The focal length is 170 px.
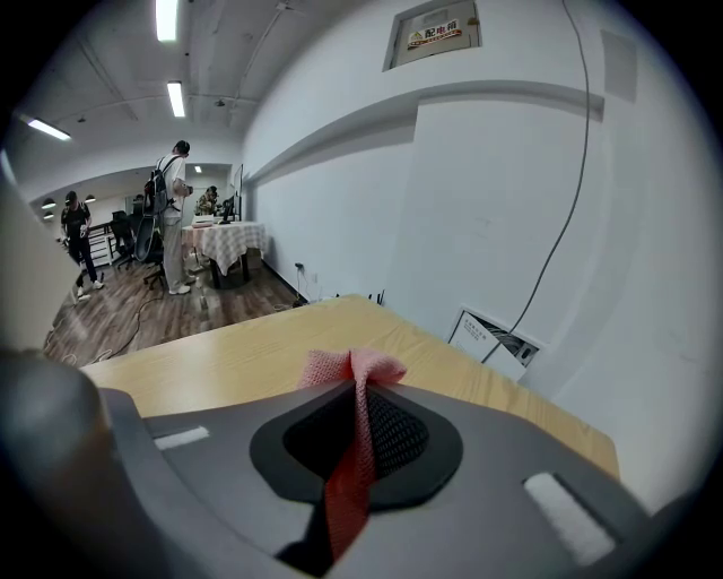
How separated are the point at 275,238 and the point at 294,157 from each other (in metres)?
1.005

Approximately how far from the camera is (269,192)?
192.8cm

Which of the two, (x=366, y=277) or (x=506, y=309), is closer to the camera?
(x=506, y=309)

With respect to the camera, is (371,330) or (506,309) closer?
(371,330)

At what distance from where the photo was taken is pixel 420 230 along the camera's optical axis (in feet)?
1.993

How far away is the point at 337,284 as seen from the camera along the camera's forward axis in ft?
4.058

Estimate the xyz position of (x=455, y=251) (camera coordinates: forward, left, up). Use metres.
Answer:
(0.533, -0.325, 0.145)

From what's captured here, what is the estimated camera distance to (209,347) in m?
0.185

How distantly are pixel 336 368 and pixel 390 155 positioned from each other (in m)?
0.973

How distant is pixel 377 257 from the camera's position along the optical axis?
918 mm

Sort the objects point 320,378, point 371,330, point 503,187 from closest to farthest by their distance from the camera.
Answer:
1. point 320,378
2. point 371,330
3. point 503,187

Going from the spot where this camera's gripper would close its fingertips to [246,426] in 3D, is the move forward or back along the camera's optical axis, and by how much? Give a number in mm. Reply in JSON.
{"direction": "back", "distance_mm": 61}

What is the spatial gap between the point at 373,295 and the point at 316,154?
1198 millimetres

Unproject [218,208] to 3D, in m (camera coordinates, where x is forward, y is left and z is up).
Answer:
(2.846, 3.120, 1.863)

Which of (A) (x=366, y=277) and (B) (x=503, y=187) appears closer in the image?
(B) (x=503, y=187)

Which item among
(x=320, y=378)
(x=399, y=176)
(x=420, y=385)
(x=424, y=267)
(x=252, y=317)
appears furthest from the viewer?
(x=252, y=317)

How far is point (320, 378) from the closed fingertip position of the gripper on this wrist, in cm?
2.2

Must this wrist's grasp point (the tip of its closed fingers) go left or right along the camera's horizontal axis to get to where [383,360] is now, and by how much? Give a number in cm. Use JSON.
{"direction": "right", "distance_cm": 2.2}

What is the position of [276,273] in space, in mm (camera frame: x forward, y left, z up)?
(2203, 1176, 286)

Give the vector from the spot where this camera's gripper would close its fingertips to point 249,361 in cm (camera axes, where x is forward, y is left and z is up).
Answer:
(7.9, 13.6, -3.3)

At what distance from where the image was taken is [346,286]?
1.165 meters

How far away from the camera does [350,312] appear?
1.074ft

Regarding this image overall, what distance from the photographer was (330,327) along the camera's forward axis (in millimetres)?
277

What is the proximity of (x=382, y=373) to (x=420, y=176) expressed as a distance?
27.36 inches

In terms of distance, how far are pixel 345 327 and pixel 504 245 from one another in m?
0.519

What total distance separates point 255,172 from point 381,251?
248.3 centimetres

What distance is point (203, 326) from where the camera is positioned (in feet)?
3.788
